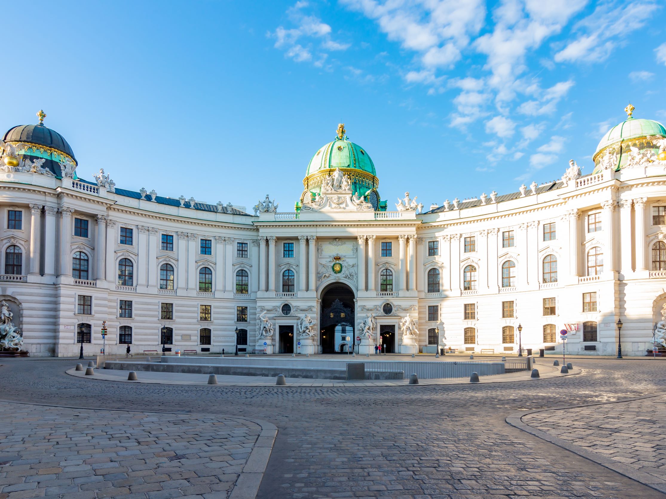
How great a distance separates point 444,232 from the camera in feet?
202

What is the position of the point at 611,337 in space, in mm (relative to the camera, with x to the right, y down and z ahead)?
(24456, 7764, 46089)

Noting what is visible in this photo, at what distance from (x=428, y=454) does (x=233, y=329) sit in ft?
178

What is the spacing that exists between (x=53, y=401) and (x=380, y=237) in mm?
48550

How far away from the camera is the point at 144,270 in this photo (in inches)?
2242

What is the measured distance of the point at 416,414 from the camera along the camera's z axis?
13775 millimetres

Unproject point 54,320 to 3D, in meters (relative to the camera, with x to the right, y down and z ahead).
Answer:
(-25.47, 6.49, 48.29)

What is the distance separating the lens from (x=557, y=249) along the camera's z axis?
174 feet

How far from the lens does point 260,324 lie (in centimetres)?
5962

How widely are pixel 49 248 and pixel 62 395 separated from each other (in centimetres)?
3638

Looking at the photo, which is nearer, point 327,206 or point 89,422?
point 89,422

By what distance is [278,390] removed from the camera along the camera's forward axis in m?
20.1

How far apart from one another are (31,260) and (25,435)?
44.1m

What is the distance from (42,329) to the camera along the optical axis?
156 feet

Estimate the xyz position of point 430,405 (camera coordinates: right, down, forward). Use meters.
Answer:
(2.93, 4.70, 15.85)

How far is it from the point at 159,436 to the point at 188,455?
1.92 m

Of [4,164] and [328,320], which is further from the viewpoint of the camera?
[328,320]

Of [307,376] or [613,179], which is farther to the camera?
[613,179]

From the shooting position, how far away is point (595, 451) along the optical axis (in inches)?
362

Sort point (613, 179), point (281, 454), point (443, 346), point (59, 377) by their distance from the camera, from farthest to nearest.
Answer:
point (443, 346), point (613, 179), point (59, 377), point (281, 454)

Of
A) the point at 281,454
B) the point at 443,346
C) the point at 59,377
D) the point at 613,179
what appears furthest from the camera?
the point at 443,346

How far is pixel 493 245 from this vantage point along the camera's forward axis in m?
58.1

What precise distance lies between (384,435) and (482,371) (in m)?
18.5
